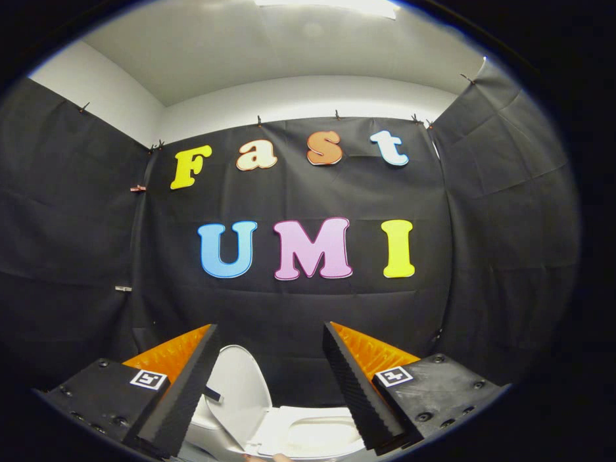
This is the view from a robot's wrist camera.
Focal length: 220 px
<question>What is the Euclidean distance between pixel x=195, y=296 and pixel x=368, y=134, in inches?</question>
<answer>About 57.6 in, straight-line.</answer>
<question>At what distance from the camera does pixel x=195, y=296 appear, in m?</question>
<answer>0.917 m from the camera.</answer>
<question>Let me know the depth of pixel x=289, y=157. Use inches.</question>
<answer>Maybe 45.8 in.</answer>
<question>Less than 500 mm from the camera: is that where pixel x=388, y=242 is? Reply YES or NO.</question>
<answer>NO.</answer>
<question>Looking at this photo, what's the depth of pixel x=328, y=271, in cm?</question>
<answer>Looks like 94.9 cm.</answer>
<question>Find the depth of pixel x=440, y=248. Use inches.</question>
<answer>The depth is 38.0 in.</answer>
